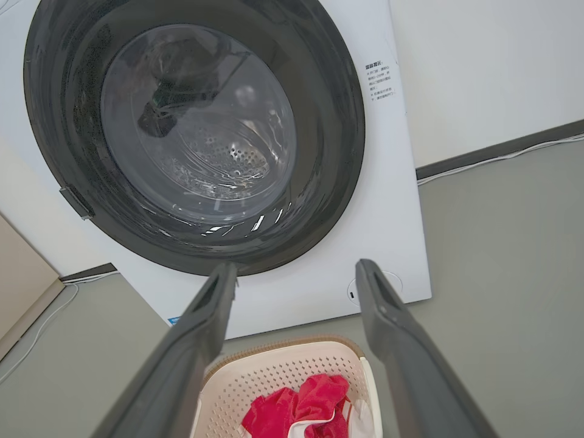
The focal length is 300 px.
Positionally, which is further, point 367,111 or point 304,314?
point 304,314

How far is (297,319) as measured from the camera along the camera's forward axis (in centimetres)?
66.2

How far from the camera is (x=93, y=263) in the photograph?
1280 millimetres

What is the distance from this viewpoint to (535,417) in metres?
0.412

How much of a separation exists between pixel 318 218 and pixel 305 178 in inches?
2.75

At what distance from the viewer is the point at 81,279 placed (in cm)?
133.0

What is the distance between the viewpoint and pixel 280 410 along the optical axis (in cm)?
51.6

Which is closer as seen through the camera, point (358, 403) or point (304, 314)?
point (358, 403)

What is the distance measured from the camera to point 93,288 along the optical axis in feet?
4.107

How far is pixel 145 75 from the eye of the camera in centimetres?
43.5

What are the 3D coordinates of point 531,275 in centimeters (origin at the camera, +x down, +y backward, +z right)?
(11.2, -58.6, 47.7)

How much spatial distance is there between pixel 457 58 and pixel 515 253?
48.9cm

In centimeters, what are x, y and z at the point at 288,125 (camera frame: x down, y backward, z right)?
(-13.9, -44.3, -0.5)

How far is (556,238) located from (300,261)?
1.825 ft

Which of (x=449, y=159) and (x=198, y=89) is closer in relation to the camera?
(x=198, y=89)

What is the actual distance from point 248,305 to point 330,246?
0.234 metres

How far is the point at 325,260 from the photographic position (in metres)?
0.565

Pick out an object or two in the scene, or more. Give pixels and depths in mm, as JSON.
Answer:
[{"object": "basket", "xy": [279, 370], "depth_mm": 530}]
